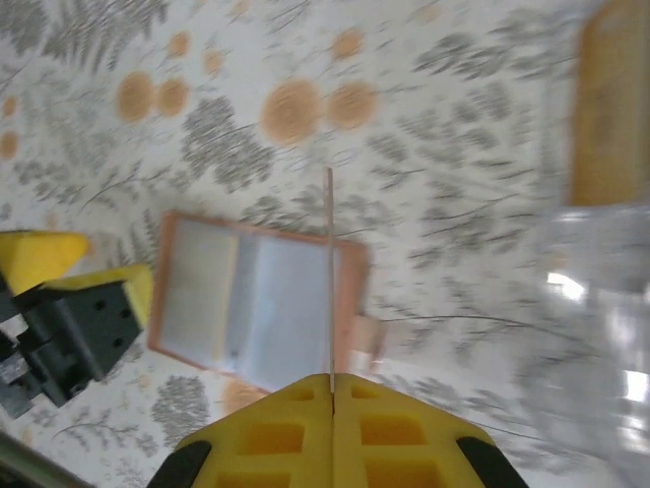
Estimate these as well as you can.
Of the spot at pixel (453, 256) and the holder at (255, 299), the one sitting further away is the holder at (255, 299).
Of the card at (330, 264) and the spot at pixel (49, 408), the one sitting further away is the spot at pixel (49, 408).
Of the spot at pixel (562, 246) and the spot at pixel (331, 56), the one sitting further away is the spot at pixel (331, 56).
